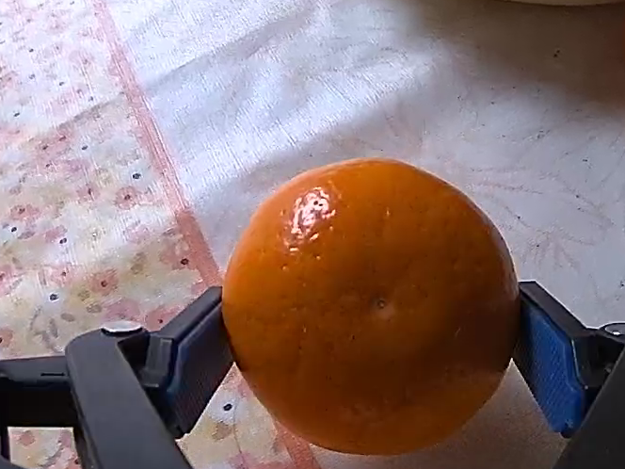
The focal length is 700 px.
The width of the large orange at 372,317 is 0.055 m.
From the look of it, the large orange at 372,317 is 0.117 m from the camera.
